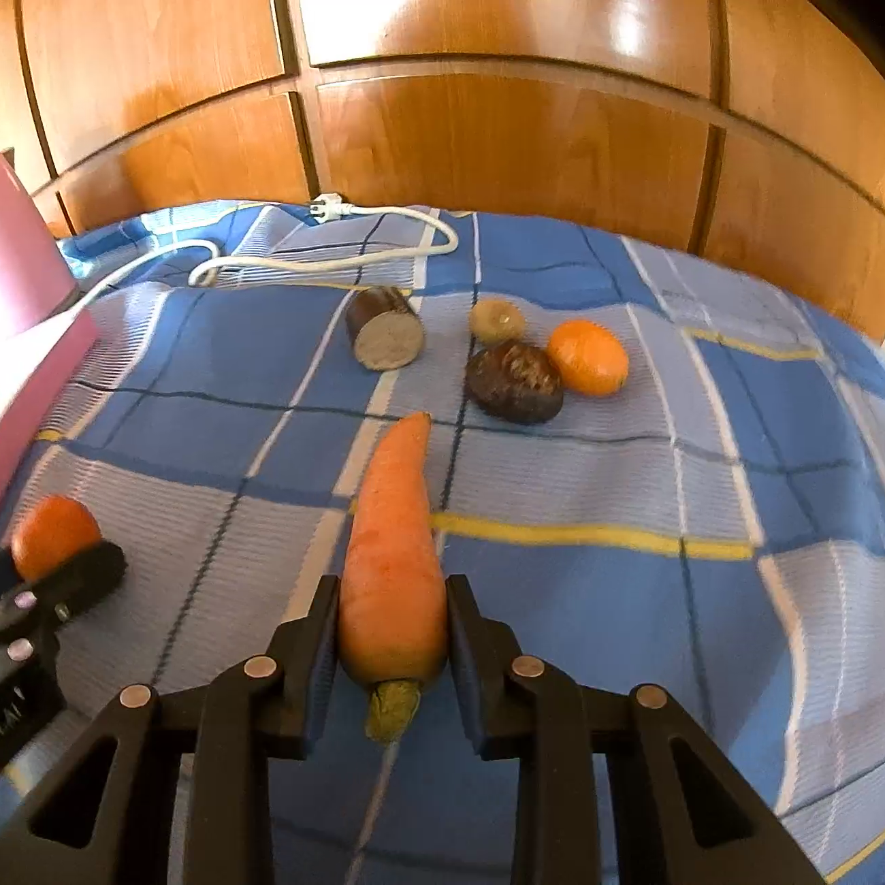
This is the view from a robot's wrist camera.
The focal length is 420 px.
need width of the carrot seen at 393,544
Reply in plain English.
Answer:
27 millimeters
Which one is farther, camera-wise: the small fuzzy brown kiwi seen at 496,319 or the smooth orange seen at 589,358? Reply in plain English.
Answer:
The small fuzzy brown kiwi.
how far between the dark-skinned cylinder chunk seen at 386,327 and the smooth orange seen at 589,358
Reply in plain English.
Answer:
That's roughly 90 millimeters.
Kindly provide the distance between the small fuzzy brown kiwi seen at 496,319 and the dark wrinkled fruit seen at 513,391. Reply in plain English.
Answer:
roughly 53 millimeters
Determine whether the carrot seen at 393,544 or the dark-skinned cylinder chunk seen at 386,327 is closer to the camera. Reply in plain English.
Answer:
Going with the carrot.
